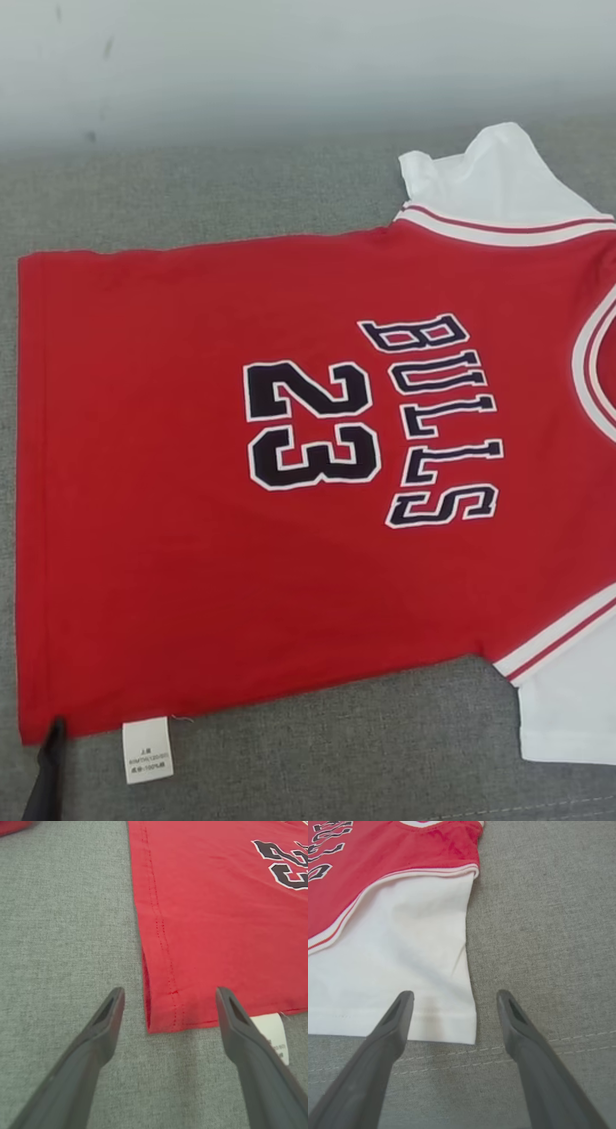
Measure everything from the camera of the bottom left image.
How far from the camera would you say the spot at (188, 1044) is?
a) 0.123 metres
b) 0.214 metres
a
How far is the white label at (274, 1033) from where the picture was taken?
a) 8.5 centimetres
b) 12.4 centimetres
b
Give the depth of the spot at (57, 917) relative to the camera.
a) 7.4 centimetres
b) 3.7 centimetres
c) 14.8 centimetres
c
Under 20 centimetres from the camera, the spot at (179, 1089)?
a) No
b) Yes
b
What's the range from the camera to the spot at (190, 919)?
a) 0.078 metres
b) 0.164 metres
b
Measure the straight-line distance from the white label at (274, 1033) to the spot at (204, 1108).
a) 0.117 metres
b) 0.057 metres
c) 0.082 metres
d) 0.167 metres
b
